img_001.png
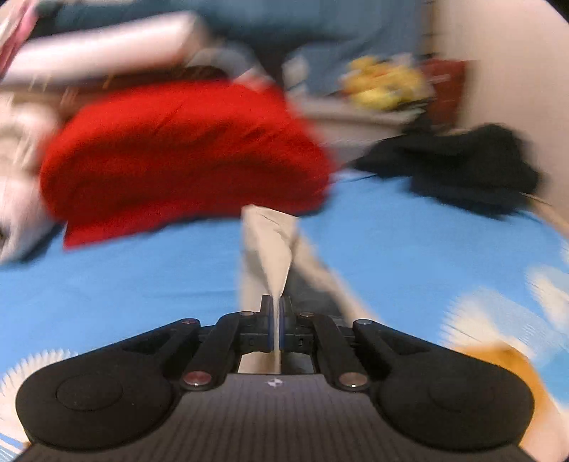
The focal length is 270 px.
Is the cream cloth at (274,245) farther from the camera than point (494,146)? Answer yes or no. no
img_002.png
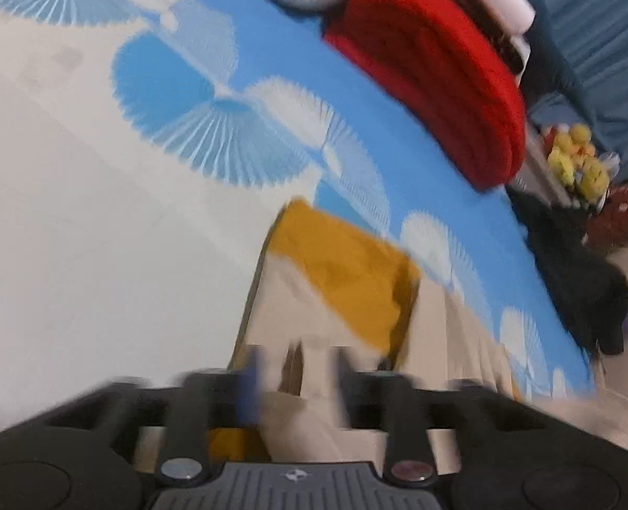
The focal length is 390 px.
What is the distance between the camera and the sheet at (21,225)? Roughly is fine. About 9 inches.
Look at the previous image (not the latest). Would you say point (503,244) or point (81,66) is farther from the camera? I think point (503,244).
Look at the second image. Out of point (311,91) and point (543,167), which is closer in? Should be point (311,91).
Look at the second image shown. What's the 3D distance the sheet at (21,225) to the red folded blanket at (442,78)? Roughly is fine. It's about 32 inches.
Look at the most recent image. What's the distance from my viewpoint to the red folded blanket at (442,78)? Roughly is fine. 30 inches from the camera.
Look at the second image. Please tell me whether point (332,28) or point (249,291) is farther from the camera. Looks like point (332,28).
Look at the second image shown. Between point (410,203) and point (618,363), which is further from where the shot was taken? I think point (618,363).
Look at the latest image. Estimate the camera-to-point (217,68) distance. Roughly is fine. Depth: 19 inches.
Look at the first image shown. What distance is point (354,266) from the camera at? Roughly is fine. About 15 inches.
